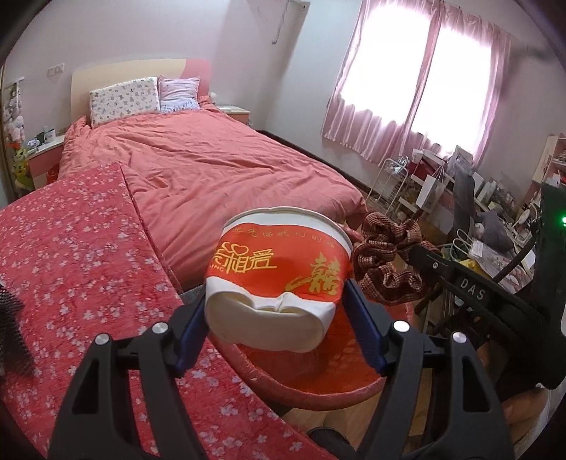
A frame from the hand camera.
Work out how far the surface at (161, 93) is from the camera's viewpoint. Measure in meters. 1.446
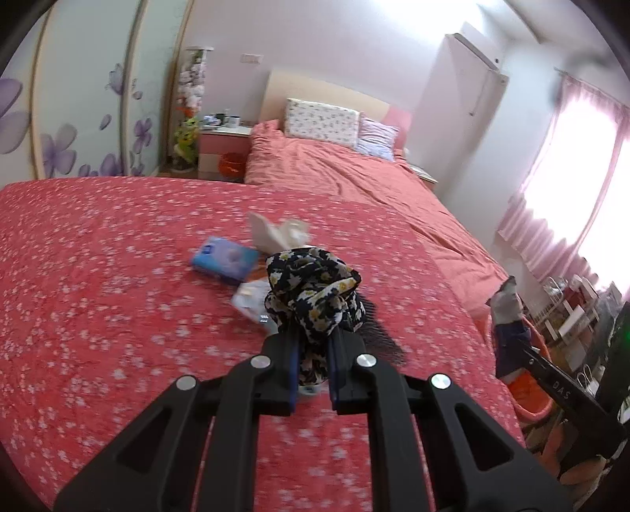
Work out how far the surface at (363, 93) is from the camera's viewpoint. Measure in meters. 1.834
